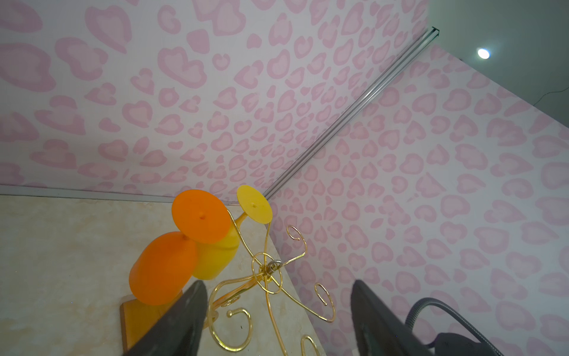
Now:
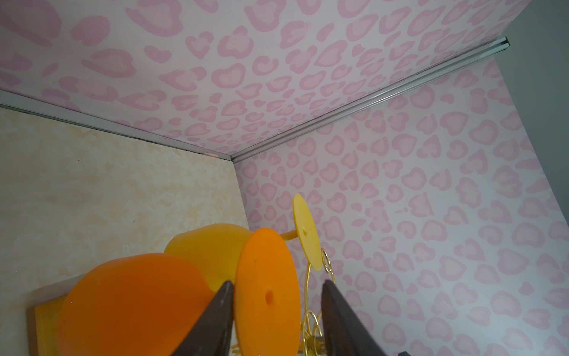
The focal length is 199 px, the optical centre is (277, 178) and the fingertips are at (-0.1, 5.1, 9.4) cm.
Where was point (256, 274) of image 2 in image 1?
[189, 205]
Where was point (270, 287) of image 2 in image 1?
[203, 213]
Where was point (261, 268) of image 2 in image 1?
[194, 204]
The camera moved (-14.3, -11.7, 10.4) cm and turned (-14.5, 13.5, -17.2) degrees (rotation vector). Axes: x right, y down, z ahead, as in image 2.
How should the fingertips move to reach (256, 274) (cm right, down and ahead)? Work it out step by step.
Match in image 1: (189, 205)
Lens distortion: small
Without the rotation = (189, 205) rotated by (14.5, -13.5, 17.2) degrees = (127, 115)
Disparity in y = 115 - 274 = -159 px
Pixels from centre = 115 - 178 = -63 px
Depth = (focal length * move down - pixels from centre * move ahead) / disparity = (199 * (-11.7) - (-63) * 10.4) / (-159) = (-2328.3 - (-655.2)) / (-159) = -1673.1 / (-159) = 10.5 cm
Right of the camera: about -1.1 cm
Down from the camera: about 4.8 cm
From the fingertips = (right, down, depth) - fingertips = (-1.1, 4.8, 10.5) - (-0.1, 5.1, 9.4) = (-1.0, -0.3, 1.1) cm
Between the fingers? maybe
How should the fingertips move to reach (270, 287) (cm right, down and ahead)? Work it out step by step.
Match in image 1: (203, 213)
Lens distortion: small
Without the rotation = (203, 213) rotated by (14.5, -13.5, 17.2) degrees = (143, 130)
Disparity in y = 130 - 287 = -157 px
Pixels from centre = 130 - 178 = -48 px
Depth = (focal length * move down - pixels from centre * move ahead) / disparity = (199 * (-11.7) - (-48) * 10.4) / (-157) = (-2328.3 - (-499.2)) / (-157) = -1829.1 / (-157) = 11.7 cm
Right of the camera: about -0.4 cm
Down from the camera: about 6.0 cm
From the fingertips = (right, down, depth) - fingertips = (-0.4, 6.0, 11.7) - (-0.1, 5.1, 9.4) = (-0.3, 0.9, 2.3) cm
Between the fingers? no
